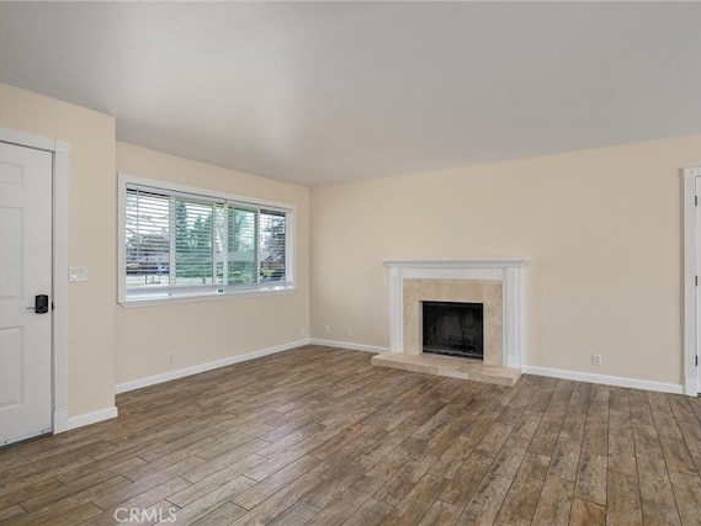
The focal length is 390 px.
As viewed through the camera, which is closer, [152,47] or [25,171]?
[152,47]

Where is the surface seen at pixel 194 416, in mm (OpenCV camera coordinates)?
(-1325, 1308, 3362)

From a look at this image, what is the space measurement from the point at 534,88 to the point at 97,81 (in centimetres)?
305

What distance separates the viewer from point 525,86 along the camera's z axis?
107 inches

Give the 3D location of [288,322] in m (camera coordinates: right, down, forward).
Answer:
(-0.93, 0.90, 5.98)

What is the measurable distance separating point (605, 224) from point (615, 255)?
342 millimetres

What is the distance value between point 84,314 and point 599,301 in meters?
4.91

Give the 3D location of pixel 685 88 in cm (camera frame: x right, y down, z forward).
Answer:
(239, -125, 270)

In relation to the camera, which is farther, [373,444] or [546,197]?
[546,197]

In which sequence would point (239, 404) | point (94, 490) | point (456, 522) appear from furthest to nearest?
point (239, 404) > point (94, 490) > point (456, 522)

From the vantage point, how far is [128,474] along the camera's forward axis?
8.03 feet

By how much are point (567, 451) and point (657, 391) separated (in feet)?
6.51

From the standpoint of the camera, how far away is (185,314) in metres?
4.58

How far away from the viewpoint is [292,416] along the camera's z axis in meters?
3.32

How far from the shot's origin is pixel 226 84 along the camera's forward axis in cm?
276

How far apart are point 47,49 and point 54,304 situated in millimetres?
1800

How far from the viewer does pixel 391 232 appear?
558cm

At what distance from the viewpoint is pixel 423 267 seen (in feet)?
16.8

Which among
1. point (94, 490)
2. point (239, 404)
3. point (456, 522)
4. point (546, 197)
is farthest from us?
point (546, 197)

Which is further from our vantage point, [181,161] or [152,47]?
[181,161]

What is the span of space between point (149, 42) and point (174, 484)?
101 inches

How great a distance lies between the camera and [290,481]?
2.34m

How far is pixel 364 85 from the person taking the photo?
276cm
